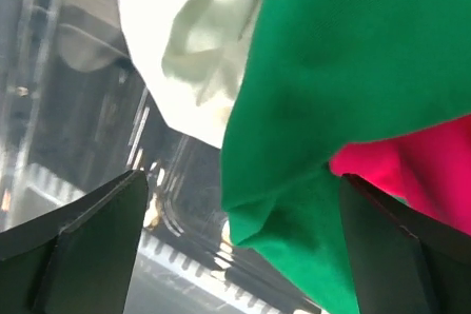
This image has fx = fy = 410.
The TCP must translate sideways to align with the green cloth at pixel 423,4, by 4.5 cm right.
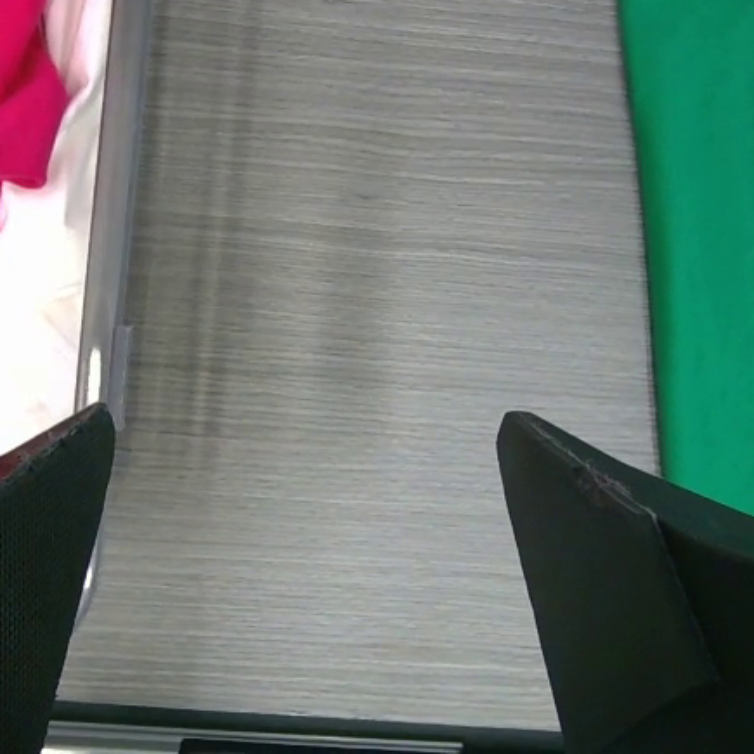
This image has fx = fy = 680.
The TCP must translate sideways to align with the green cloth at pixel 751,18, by 20.6 cm right.
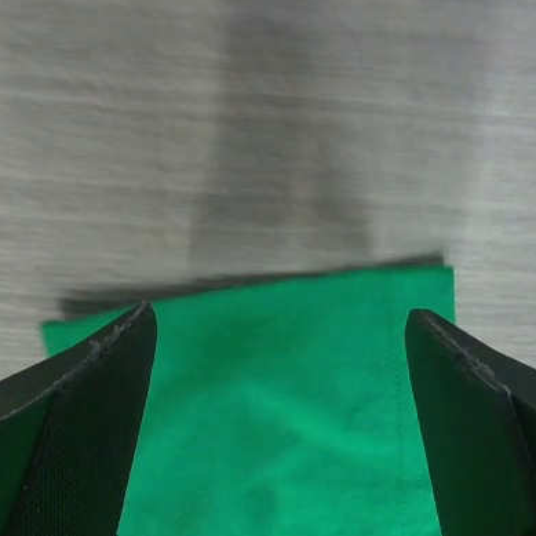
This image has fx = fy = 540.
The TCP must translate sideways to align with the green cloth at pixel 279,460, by 0.3 cm left.
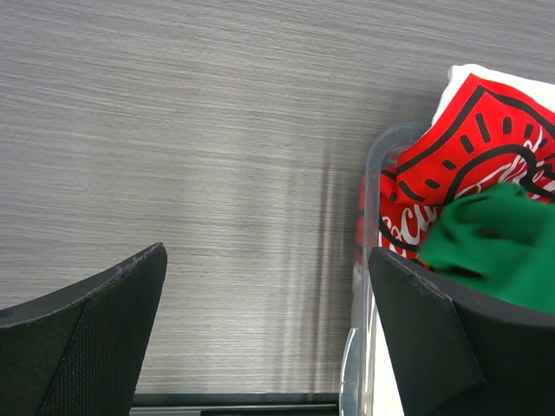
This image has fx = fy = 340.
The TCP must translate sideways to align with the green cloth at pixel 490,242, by 16.2 cm right.
